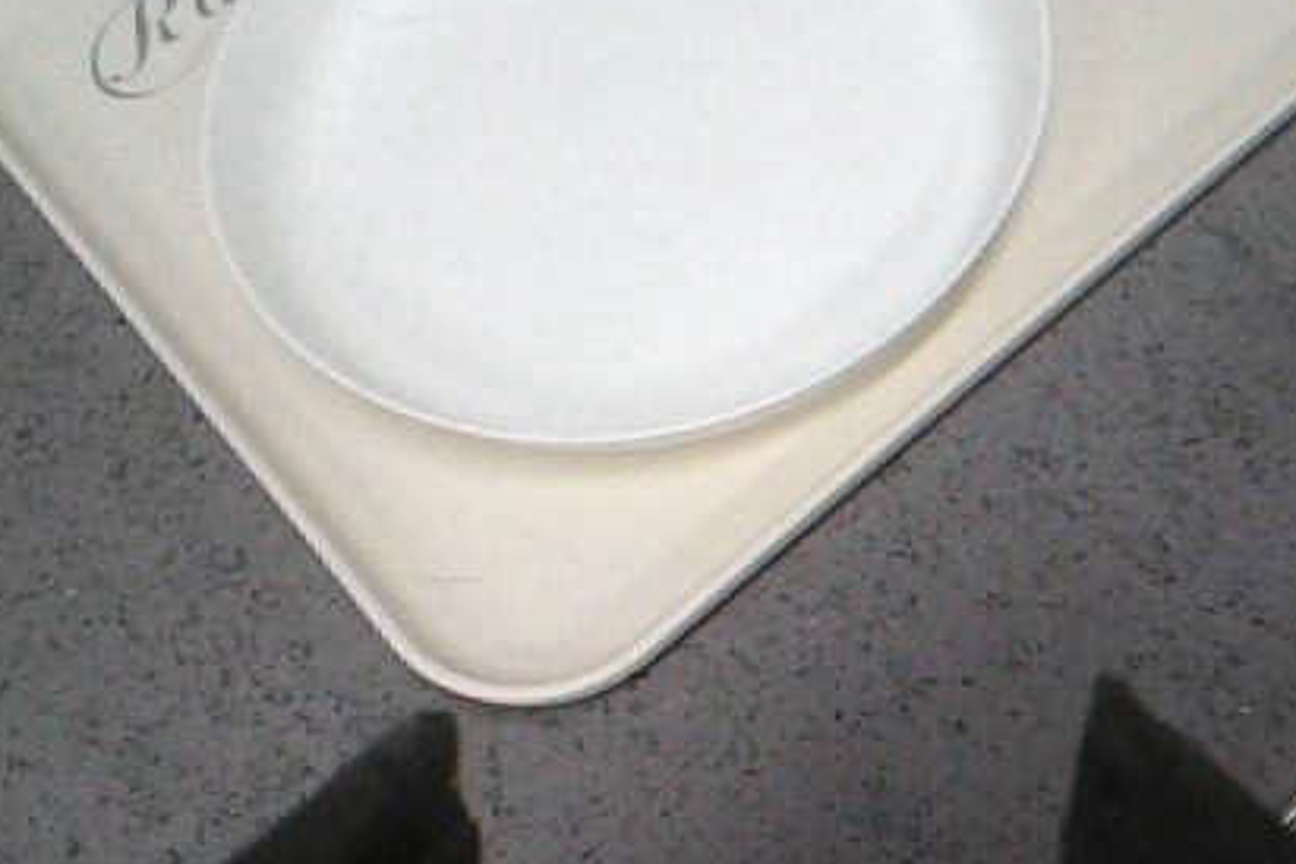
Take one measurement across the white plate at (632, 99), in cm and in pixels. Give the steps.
Physical size ≈ 18.1 cm
Opposite edges: (206, 116), (1045, 116)
Size in the image = 1045 - 206 = 839 px
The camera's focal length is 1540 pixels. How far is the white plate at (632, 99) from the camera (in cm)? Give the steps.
Distance = focal length * physical size / size in the image = 1540 * 18.1 / 839 = 33.2 cm
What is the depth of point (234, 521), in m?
0.317
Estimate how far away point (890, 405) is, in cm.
31.1
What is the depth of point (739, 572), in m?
0.293
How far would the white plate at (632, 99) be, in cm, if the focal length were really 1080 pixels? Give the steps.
Distance = focal length * physical size / size in the image = 1080 * 18.1 / 839 = 23.3 cm
